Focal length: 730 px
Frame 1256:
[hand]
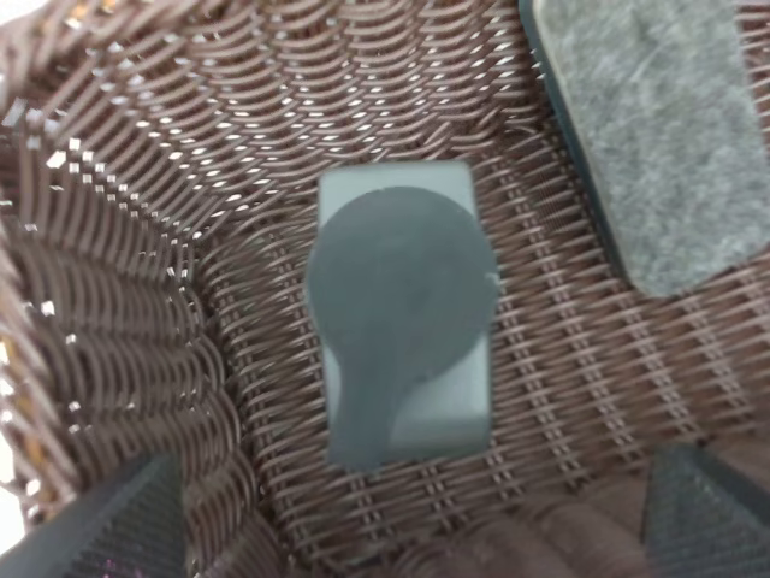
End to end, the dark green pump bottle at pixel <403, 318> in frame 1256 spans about 6.4 centimeters.
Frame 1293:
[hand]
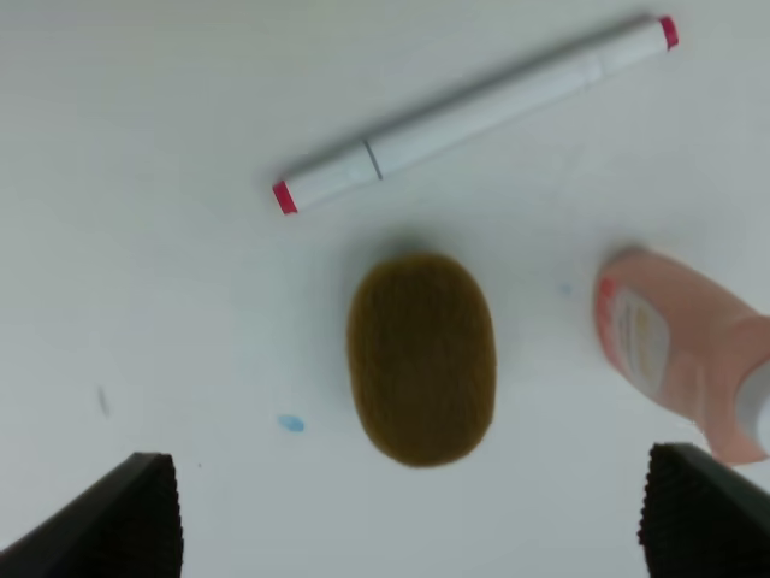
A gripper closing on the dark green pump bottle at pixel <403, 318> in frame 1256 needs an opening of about 3.2 centimeters.
